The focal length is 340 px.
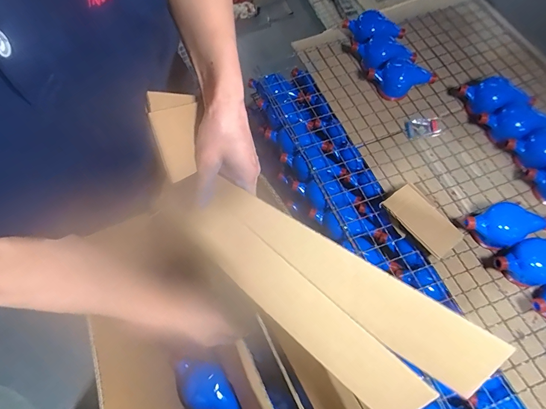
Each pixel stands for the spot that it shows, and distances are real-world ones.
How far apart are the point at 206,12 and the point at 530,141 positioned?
72.0 centimetres

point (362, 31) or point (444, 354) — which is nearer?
point (444, 354)

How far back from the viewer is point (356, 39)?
35.95 inches

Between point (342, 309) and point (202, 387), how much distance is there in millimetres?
389

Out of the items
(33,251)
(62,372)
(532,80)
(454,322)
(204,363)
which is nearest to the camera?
(454,322)

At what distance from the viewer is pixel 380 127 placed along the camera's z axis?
2.750 ft

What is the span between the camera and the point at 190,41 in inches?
14.41

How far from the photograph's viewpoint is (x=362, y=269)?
1.090 ft

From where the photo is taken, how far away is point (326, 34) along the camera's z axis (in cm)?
96.4

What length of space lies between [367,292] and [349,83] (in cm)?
69.7

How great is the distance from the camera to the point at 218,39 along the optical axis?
0.353m

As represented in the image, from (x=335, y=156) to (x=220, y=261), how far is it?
1.644 feet

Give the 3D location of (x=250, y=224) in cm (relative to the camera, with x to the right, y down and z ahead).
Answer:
(-2.6, 2.3, 38.3)

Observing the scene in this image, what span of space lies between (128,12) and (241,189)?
0.659 ft

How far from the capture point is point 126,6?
219 millimetres

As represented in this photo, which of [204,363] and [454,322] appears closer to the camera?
[454,322]

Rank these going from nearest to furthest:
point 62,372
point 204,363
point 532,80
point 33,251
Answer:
point 33,251
point 204,363
point 532,80
point 62,372

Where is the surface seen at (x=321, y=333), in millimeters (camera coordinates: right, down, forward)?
(53, 140, 369)

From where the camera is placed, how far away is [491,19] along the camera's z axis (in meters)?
0.986

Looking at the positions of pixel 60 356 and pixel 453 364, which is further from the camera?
pixel 60 356

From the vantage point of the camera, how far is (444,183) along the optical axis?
0.766 meters

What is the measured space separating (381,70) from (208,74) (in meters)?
0.610

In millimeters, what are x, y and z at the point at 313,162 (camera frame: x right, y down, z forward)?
(97, -100, 807)
